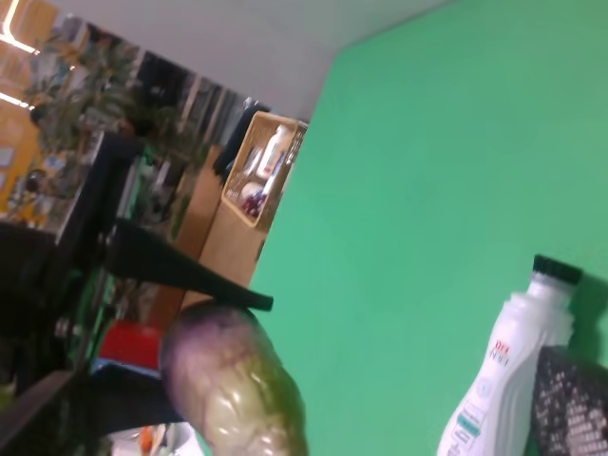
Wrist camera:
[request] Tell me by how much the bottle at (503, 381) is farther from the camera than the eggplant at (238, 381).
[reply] 17.1cm.
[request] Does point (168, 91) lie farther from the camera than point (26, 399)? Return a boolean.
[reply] True
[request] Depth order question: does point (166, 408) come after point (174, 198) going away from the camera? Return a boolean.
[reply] False
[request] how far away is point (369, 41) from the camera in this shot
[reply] 74.6cm.
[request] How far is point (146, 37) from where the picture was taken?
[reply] 104.4cm.
